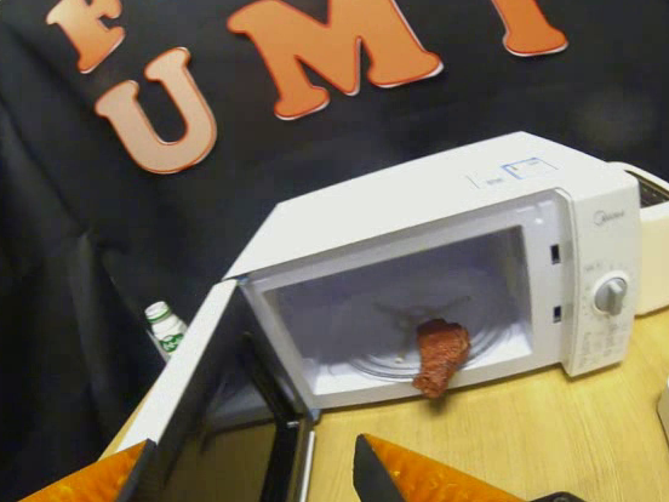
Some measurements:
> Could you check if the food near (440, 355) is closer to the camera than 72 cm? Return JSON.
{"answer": true}
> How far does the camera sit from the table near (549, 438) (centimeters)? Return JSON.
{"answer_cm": 32.4}
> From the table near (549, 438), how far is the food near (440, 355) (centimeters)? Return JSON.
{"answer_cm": 16.6}
